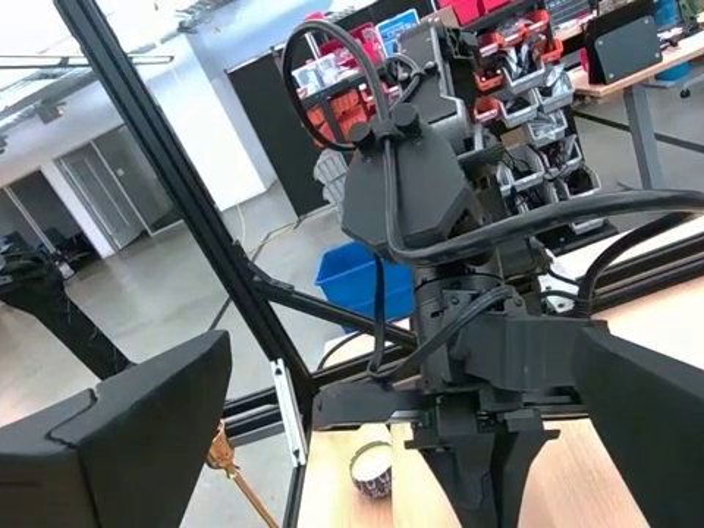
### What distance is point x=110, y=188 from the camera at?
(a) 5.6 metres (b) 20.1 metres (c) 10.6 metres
(a)

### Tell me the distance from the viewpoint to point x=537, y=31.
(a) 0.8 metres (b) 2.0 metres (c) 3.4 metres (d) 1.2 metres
(b)

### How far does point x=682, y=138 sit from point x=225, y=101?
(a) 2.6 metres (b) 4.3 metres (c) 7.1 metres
(b)

